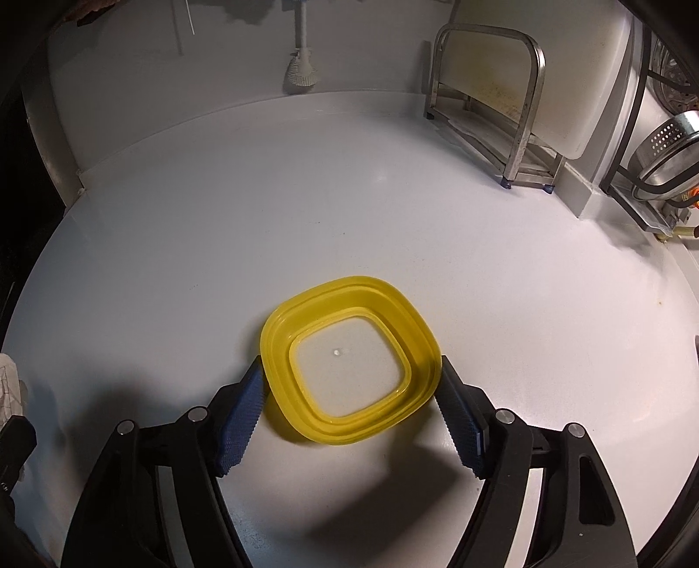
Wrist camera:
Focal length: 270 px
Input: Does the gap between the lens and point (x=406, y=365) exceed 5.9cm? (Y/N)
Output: Y
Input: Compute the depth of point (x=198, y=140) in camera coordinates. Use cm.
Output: 31.8
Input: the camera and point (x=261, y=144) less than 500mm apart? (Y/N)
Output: Y
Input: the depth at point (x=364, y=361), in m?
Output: 0.125
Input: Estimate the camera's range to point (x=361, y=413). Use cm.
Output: 10.9
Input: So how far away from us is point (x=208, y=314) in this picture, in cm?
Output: 14.1
